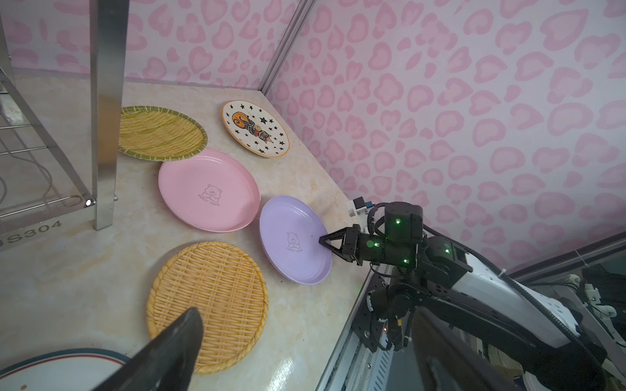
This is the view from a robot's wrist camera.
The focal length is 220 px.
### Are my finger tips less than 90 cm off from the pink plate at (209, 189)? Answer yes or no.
yes

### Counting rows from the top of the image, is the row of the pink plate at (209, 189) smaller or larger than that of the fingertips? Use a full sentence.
The row number is smaller for the pink plate at (209, 189).

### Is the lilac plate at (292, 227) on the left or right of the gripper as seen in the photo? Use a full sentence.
Aligning the TCP with the lilac plate at (292, 227) requires a shift to the left.

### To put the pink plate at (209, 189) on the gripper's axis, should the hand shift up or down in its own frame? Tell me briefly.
Shift down.

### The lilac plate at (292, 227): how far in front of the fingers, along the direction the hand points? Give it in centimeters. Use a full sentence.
The approach depth from the fingertips to the lilac plate at (292, 227) is about 38.8 cm.

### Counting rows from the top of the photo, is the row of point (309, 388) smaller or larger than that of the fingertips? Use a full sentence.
The row number is larger for point (309, 388).

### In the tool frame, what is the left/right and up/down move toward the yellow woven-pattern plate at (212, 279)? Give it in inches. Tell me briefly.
The gripper should go 6.1 in left and 7.5 in down.

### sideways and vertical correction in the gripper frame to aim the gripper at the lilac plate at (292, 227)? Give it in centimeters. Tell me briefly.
It's 3.4 cm left and 22.3 cm down.

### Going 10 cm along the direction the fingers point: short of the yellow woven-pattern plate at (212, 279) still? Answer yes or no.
yes

